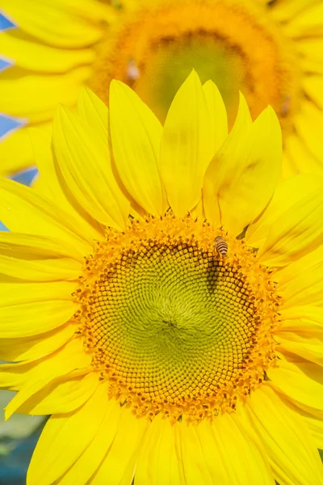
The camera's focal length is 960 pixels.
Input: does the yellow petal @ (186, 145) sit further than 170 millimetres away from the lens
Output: yes
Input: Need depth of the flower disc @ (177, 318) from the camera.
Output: 417 millimetres
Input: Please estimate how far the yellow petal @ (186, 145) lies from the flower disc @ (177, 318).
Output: 75 millimetres
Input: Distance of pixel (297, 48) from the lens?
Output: 463 millimetres
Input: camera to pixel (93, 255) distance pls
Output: 423 millimetres
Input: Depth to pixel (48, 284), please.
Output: 423 millimetres
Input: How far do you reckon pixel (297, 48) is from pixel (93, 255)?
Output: 144 millimetres
